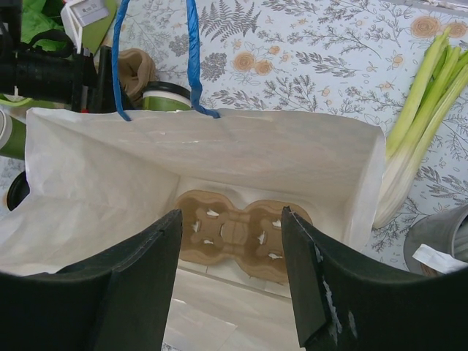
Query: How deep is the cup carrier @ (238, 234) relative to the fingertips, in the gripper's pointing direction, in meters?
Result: Approx. 0.122 meters
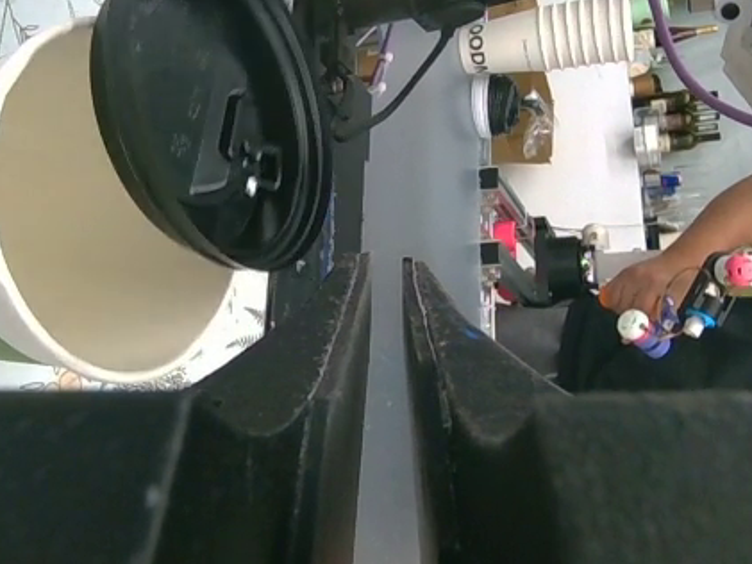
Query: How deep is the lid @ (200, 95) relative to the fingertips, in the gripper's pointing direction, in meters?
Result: Approx. 0.060 meters
